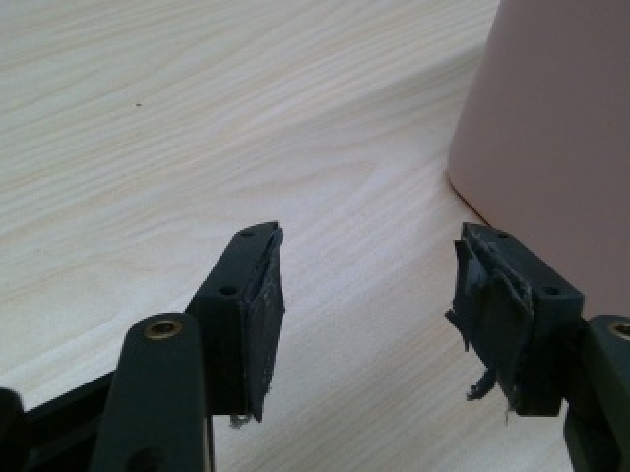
depth gap the point at (406, 195) vs the point at (601, 349): 13.0 centimeters
range to the point at (613, 32): 10.2 centimeters
camera range to the point at (105, 292): 16.7 centimeters
lens-to-point at (286, 260) distance: 17.4 centimeters
camera range to the point at (548, 396): 7.7 centimeters
direct distance the point at (406, 195)–the point at (613, 32): 10.2 centimeters
